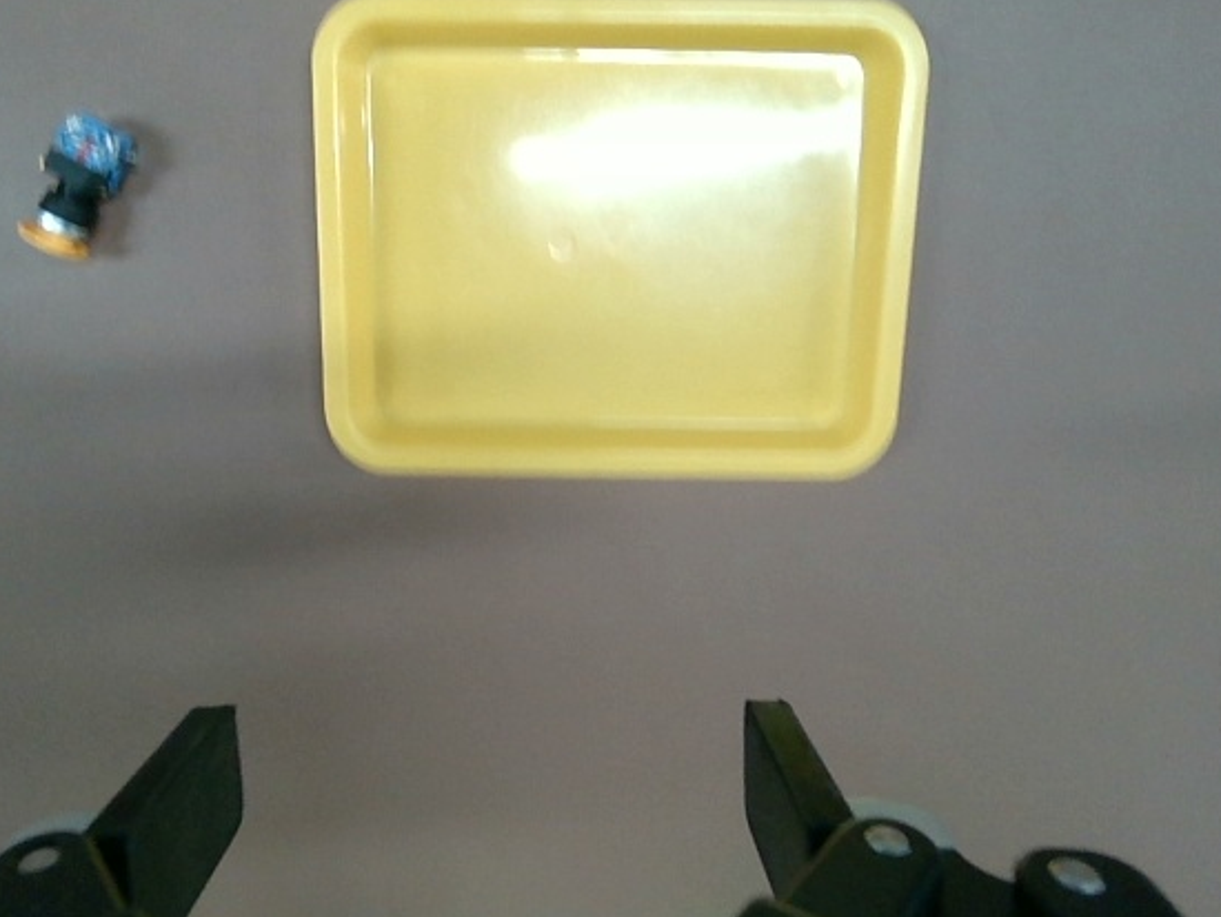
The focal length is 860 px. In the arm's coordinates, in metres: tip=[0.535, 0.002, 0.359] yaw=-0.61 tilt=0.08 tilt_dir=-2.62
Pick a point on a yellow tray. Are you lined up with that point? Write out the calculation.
Yellow tray: at (616, 218)
Spot straight below the gripper: (544, 393)
Offset right in the picture ≈ 0.043 m
Offset up in the picture ≈ 0.103 m
Picture right, in the arm's axes = (cos(yaw), sin(yaw)) = (cos(-0.61), sin(-0.61)) = (0.820, -0.573)
Picture up, in the arm's axes = (-sin(yaw), cos(yaw)) = (0.573, 0.820)
Move = offset right × picture right + offset up × picture up = 0.043 × (0.820, -0.573) + 0.103 × (0.573, 0.820) = (0.094, 0.060) m
New position = tip + move = (0.535, 0.002) + (0.094, 0.060) = (0.629, 0.062) m
Length of the move = √(0.094² + 0.060²) = 0.112 m
Lined up (within 0.02 m)? 0.112 ≥ 0.02, so no
